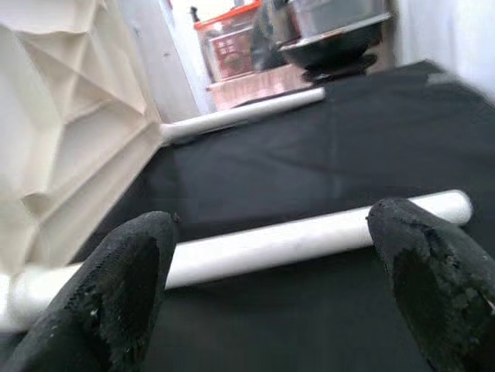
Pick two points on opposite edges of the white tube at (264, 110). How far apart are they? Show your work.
True size ≈ 35.8 cm
Opposite edges: (162, 134), (324, 97)
Size in the image = sqrt((324 - 162)^2 + (134 - 97)^2) = 166 px
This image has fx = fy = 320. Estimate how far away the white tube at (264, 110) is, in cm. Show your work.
Depth = focal length * true size / size in the image = 320 * 35.8 / 166 = 69.0 cm
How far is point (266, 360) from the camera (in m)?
0.190
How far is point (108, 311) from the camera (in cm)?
6.3
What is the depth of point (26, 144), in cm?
32.6
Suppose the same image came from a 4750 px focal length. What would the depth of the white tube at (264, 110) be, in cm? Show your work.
Depth = focal length * true size / size in the image = 4750 * 35.8 / 166 = 1024.4 cm
